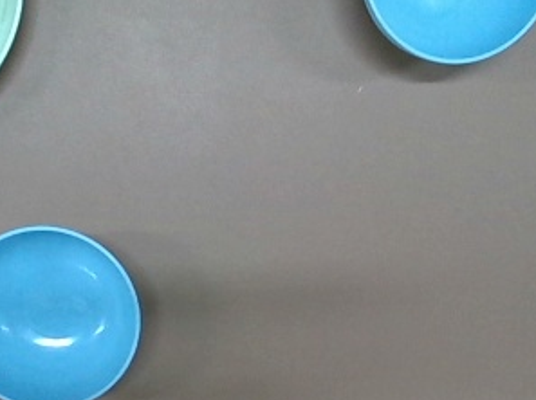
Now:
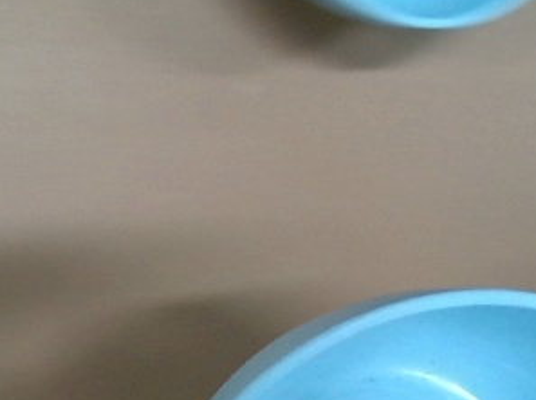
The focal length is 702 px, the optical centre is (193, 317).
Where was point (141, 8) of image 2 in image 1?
[306, 46]
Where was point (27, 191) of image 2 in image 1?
[240, 135]
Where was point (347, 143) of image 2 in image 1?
[413, 121]
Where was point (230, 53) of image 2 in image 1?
[350, 70]
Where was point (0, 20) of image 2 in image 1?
[237, 52]
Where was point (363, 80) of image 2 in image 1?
[425, 86]
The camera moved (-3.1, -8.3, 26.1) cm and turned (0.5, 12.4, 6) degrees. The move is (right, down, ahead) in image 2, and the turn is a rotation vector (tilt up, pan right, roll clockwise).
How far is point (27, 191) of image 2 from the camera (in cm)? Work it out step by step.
In image 1: (240, 135)
Lens distortion: small
With the camera's turn undone = (240, 135) rotated by (-0.5, -12.4, -6) degrees = (68, 143)
Shift in y = 143 - 191 = -48 px
Pixels from centre = 143 - 317 = -174 px
Depth = (focal length * move down - pixels from centre * move ahead) / shift = (702 * (-8.3) - (-174) * 26.1) / (-48) = (-5826.6 - (-4541.4)) / (-48) = -1285.2 / (-48) = 26.8 cm
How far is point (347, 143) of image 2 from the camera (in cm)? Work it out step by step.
In image 1: (413, 121)
Lens distortion: small
With the camera's turn undone = (413, 121) rotated by (-0.5, -12.4, -6) degrees = (234, 122)
Shift in x = 234 - 347 = -113 px
Pixels from centre = 234 - 193 = 41 px
Depth = (focal length * move right - pixels from centre * move ahead) / shift = (702 * (-3.1) - 41 * 26.1) / (-113) = (-2176.2 - 1070.1) / (-113) = -3246.3 / (-113) = 28.7 cm
